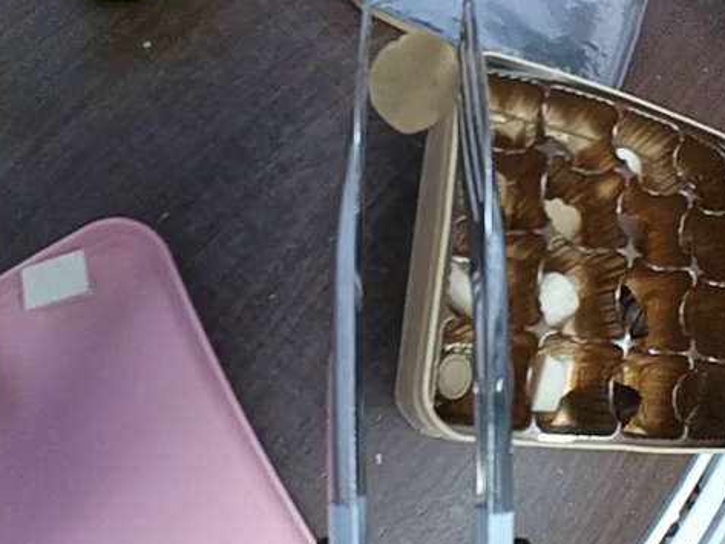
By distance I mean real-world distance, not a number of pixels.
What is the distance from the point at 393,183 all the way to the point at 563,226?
0.300 ft

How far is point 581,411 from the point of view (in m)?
0.218

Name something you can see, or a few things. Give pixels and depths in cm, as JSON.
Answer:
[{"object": "tray", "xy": [97, 497], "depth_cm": 21.4}, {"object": "round tan chocolate", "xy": [414, 80], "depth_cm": 11.6}, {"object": "open gold box", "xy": [426, 298], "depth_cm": 21.0}]

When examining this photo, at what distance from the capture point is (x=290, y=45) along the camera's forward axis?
283mm

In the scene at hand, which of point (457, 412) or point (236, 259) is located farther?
point (236, 259)

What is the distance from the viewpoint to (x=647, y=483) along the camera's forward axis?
0.809 feet

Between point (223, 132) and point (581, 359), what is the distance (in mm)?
216

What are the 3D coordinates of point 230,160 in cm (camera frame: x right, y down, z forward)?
(-7.0, -5.9, 26.3)

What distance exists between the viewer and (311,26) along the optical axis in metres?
0.288

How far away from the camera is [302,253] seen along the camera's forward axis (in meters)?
0.255

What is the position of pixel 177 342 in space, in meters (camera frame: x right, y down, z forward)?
(-0.089, 0.033, 0.236)

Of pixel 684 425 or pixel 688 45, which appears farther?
pixel 688 45

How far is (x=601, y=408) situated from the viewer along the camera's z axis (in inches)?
8.34

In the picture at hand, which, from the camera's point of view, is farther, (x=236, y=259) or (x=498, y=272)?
(x=236, y=259)

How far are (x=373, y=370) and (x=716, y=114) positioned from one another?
1.059ft

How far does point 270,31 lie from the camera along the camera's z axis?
0.932 feet

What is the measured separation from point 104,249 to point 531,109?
22.8 centimetres

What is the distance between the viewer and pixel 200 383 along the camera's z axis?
0.233 meters
